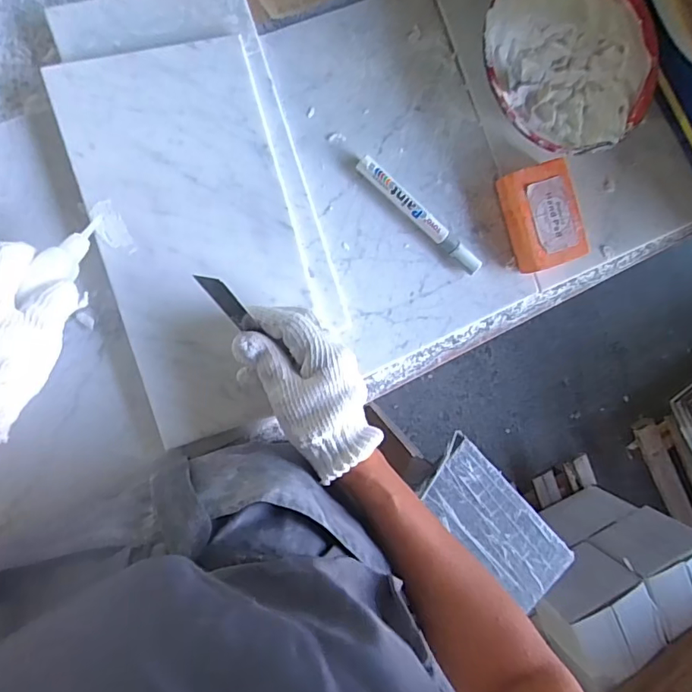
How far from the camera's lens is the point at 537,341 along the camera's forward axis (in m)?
1.43

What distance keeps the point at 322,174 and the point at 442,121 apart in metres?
0.13

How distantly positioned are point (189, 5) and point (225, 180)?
0.463 ft

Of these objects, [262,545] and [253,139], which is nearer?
[262,545]

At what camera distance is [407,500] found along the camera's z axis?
37.5cm

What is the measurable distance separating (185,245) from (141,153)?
3.04 inches

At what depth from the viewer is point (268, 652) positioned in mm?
171

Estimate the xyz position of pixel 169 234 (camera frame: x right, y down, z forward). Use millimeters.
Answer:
(-140, -88, 403)

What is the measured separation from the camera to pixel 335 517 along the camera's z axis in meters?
0.35

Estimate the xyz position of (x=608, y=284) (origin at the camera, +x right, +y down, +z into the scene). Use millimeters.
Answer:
(797, -188, 1539)

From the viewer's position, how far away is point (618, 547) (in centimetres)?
104.1

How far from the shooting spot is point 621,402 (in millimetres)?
1505

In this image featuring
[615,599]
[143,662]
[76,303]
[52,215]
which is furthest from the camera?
[615,599]

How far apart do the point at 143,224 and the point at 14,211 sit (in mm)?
100

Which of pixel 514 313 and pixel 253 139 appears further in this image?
pixel 514 313

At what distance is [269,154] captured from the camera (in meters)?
0.42

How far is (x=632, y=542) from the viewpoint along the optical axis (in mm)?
1036

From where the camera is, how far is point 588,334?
1.52 meters

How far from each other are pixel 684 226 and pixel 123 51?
0.58 m

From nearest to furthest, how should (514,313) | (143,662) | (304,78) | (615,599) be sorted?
(143,662), (304,78), (514,313), (615,599)

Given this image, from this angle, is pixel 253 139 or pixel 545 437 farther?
pixel 545 437

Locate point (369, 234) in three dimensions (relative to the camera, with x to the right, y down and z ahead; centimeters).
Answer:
(2.1, -10.2, 46.0)

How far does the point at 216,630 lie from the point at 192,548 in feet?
0.41
